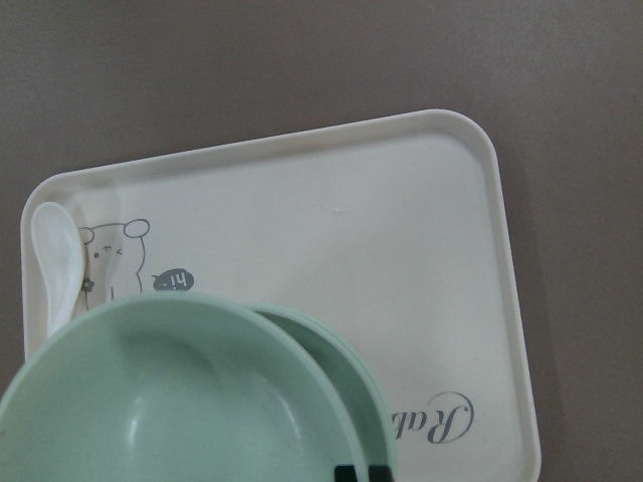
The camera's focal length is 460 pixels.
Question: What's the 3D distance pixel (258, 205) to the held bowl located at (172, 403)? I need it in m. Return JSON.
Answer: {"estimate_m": 0.129}

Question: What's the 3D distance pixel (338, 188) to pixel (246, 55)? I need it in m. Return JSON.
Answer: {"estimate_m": 0.109}

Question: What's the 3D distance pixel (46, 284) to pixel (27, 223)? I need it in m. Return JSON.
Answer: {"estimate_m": 0.046}

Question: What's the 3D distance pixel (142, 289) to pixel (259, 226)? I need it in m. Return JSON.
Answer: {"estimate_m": 0.090}

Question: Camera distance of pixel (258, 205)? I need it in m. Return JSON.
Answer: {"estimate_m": 0.291}

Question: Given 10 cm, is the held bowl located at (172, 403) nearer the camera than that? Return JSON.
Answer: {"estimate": false}

